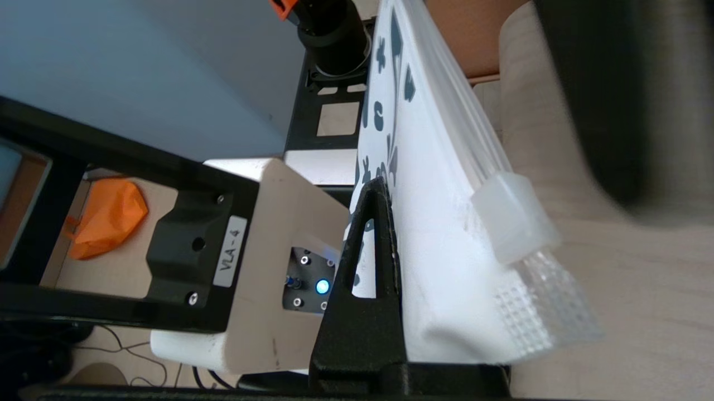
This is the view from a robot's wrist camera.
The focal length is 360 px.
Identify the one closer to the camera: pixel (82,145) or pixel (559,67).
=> pixel (82,145)
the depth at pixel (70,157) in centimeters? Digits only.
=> 19.2
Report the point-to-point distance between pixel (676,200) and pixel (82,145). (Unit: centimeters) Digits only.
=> 31.7
